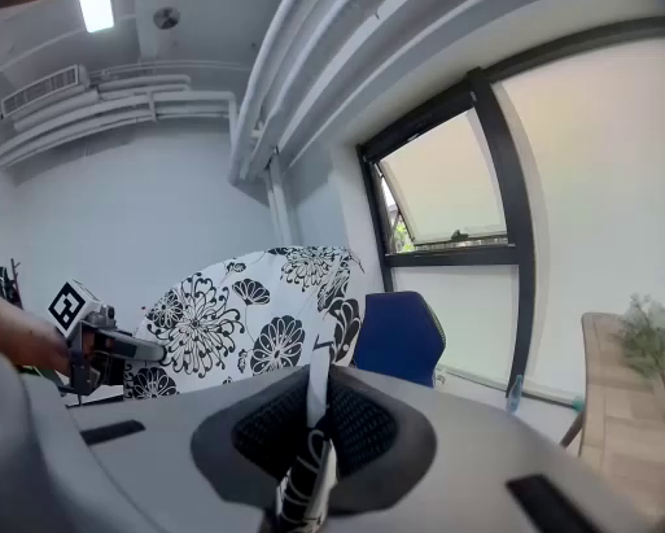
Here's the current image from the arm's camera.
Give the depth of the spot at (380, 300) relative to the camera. 77.5 centimeters
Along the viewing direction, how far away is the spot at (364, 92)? 79.6 centimeters
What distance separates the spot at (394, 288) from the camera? 137.0 centimeters
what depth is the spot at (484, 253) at 81.9 centimeters
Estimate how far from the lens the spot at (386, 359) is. 67.7 centimeters
